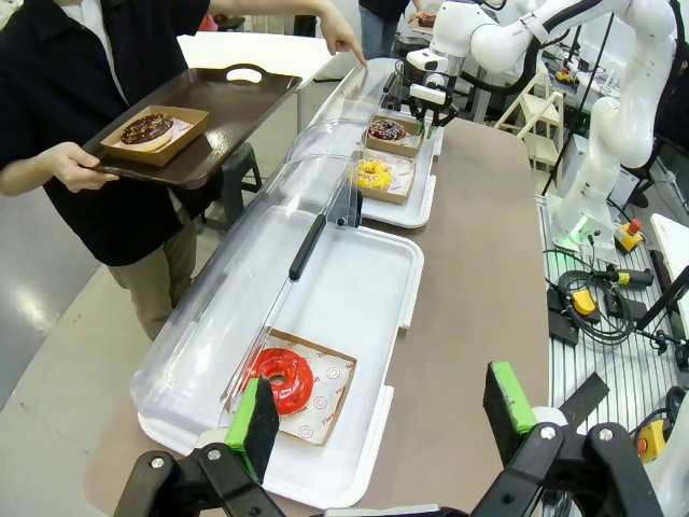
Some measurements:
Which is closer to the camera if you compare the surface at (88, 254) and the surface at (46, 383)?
Going with the surface at (46, 383).
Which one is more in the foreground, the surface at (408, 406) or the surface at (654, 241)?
That's the surface at (408, 406).
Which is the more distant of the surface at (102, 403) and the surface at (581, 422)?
The surface at (102, 403) is more distant.
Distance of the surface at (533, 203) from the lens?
It's about 0.84 m away.
